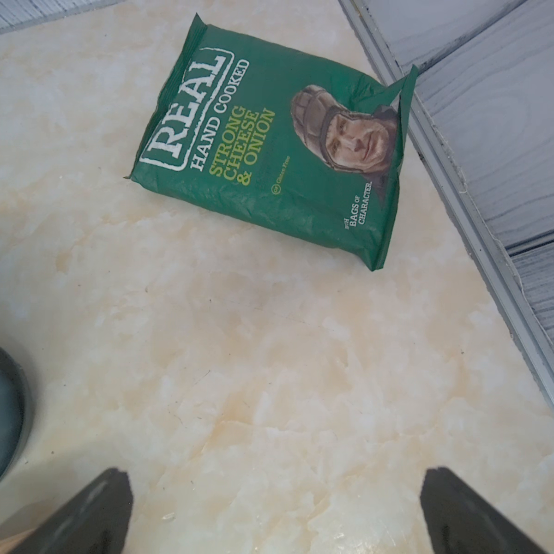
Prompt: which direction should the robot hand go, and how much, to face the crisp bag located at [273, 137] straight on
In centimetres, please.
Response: 0.6 centimetres to the left and 7.6 centimetres up, then it's aligned.

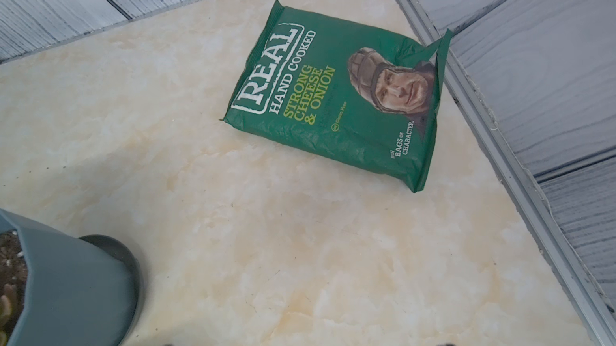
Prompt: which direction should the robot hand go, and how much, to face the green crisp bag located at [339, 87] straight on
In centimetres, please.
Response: 3.4 centimetres to the right and 5.0 centimetres up, then it's aligned.

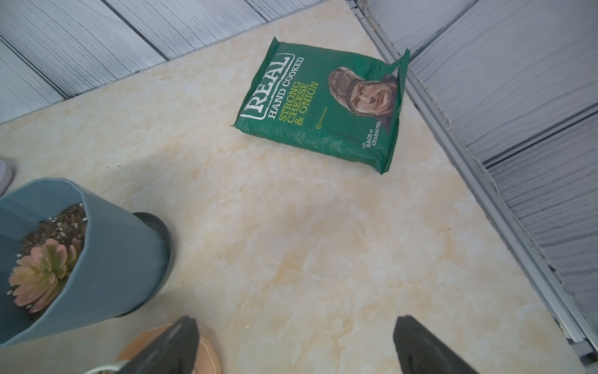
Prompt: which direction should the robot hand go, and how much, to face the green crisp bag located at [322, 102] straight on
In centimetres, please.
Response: 3.7 centimetres to the right and 6.3 centimetres up, then it's aligned.

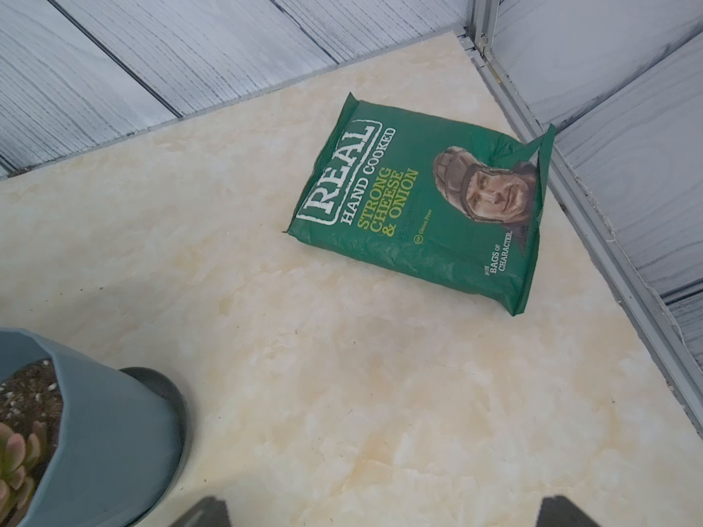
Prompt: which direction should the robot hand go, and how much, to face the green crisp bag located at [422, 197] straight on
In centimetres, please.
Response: 3.6 centimetres to the right and 3.2 centimetres up, then it's aligned.

